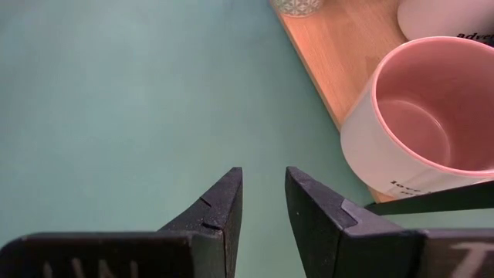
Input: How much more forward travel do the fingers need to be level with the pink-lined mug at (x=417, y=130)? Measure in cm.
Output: 11.8 cm in the pointing direction.
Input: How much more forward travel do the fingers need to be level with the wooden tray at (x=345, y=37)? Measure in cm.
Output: 22.0 cm in the pointing direction.
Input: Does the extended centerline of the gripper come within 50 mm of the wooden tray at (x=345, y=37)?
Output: no
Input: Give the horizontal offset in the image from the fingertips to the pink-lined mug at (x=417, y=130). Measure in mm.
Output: 145 mm right to line up with the pink-lined mug at (x=417, y=130).
